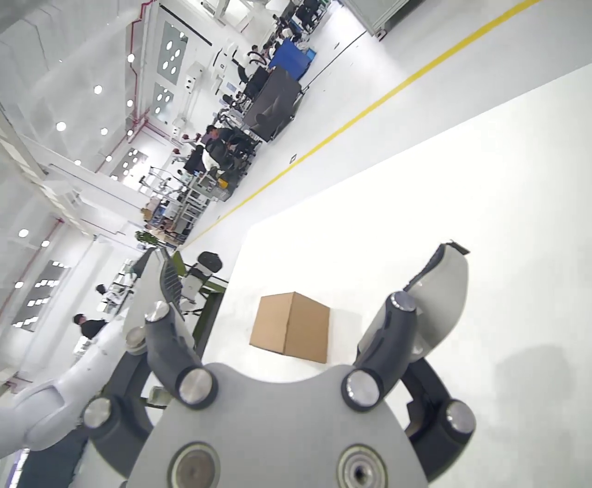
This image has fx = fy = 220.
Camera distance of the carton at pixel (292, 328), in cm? Approx. 29.6 cm.
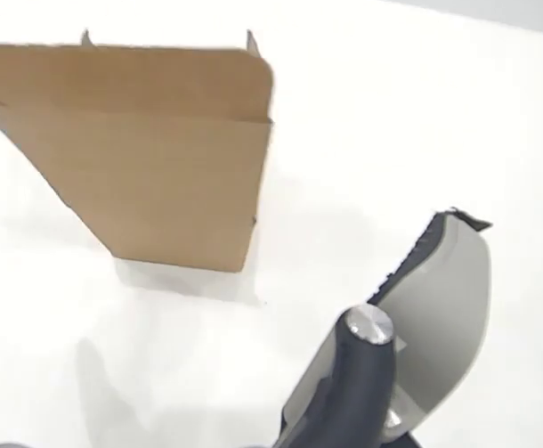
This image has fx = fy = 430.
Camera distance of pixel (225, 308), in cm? Approx. 24.4 cm.
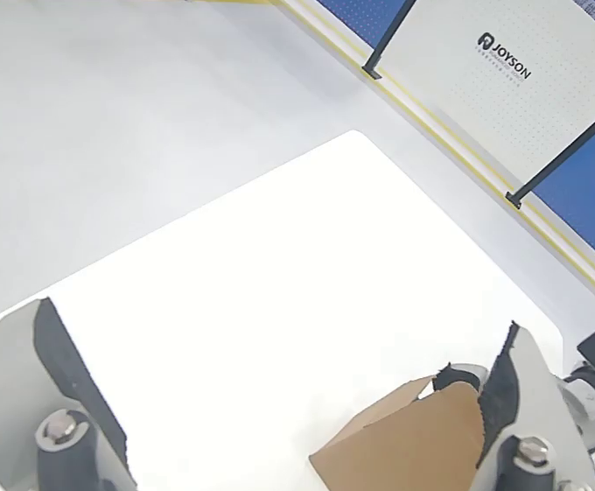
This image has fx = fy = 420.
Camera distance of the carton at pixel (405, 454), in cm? Approx. 28.5 cm.
